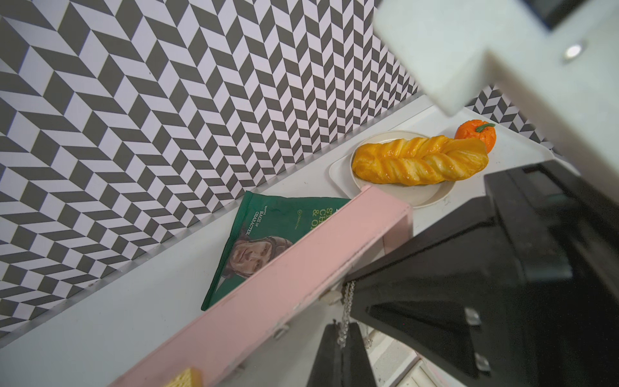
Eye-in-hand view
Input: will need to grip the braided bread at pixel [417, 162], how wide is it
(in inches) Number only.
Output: 3.4
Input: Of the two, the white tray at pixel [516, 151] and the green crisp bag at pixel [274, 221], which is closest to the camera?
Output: green crisp bag
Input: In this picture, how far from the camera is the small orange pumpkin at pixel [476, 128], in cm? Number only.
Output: 40.9
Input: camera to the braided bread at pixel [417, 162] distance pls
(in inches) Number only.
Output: 14.8
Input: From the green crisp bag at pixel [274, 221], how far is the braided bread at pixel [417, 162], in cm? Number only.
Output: 26.8
